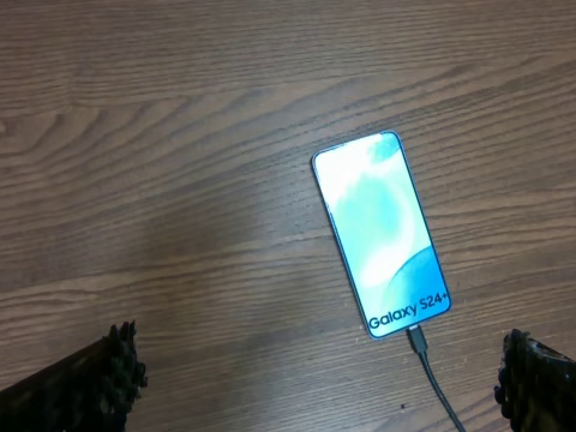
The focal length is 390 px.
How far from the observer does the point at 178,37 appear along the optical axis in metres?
0.312

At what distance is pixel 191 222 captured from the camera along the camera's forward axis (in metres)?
0.308

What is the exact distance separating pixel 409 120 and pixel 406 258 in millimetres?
117

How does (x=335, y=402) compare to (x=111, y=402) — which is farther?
(x=335, y=402)

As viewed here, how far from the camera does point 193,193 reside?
309 mm

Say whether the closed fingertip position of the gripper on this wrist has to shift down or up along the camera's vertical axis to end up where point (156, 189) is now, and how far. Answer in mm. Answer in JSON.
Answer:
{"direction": "up", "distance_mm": 54}

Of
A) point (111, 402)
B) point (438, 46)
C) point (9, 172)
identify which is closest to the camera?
point (111, 402)

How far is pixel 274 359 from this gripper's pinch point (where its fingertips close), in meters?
0.230

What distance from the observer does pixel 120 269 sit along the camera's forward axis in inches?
11.94

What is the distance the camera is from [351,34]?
32.2 centimetres

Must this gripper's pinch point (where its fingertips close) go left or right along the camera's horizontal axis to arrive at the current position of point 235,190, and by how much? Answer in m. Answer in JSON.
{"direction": "left", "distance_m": 0.048}

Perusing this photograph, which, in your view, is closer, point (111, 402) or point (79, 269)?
point (111, 402)

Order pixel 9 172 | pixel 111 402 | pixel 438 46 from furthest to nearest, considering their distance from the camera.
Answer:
1. pixel 438 46
2. pixel 9 172
3. pixel 111 402

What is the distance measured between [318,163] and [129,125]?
0.147 meters

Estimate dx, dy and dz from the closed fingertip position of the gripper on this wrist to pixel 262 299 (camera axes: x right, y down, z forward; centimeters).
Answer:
(-2.7, 3.2, 21.6)

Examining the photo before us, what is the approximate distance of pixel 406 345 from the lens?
31.8cm

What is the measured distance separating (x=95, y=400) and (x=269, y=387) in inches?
9.65

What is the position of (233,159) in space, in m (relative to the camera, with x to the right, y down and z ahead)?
(-0.042, -0.045, 0.312)

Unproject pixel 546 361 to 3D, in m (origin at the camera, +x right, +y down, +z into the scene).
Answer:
(0.053, 0.030, 0.075)

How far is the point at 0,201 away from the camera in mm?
299

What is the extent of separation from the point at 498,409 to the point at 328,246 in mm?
209

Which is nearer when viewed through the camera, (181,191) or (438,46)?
(181,191)

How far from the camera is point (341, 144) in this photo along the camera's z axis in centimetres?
31.1

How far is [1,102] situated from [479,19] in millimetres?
390

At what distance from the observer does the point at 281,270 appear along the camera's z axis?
0.312 meters

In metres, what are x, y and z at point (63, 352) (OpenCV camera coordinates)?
(-0.164, 0.100, 0.299)

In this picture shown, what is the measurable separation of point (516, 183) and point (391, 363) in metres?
0.193
